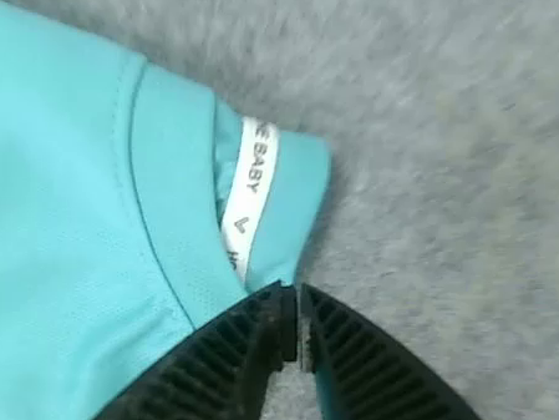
How wide is the label where the fingers would close on it? Reply in plain English.
I'd say 11 mm.
distance camera the label
Reply in plain English.
It's 158 mm away.
The label length? Reply in plain English.
That's around 41 mm.
